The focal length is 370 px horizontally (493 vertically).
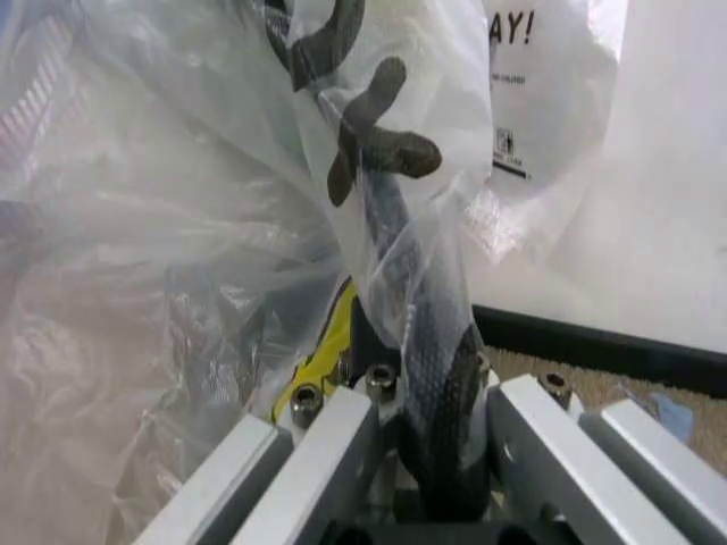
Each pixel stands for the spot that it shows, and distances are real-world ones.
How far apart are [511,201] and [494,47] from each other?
9.2 centimetres

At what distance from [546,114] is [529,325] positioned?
0.265 m

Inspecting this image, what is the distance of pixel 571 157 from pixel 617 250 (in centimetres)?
19.0

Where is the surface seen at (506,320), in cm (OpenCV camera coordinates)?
(18.9, 4.5, 47.7)

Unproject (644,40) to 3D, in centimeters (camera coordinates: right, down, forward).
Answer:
(22.6, -13.9, 29.1)

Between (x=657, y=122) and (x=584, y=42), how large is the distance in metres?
0.159

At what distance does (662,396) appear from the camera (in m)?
0.428

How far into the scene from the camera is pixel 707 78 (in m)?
0.291

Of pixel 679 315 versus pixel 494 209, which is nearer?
pixel 494 209

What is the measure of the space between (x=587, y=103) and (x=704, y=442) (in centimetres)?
36.1

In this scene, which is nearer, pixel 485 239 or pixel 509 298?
pixel 485 239

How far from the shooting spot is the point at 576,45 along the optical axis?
8.67 inches

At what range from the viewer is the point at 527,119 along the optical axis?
0.876 ft

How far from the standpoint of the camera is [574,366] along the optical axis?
0.466m

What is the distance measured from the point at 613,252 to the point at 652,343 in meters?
0.110

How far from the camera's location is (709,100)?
0.975 ft

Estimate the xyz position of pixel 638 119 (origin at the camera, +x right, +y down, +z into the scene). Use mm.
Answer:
(244, -101, 320)

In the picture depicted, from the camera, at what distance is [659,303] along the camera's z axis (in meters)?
0.399

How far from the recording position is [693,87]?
29.7 centimetres

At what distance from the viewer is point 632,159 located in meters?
0.336

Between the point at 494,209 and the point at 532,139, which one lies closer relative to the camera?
the point at 532,139

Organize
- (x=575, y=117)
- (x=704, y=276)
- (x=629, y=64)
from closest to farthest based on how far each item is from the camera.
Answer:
(x=575, y=117) → (x=629, y=64) → (x=704, y=276)

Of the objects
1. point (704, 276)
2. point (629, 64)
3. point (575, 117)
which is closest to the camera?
point (575, 117)
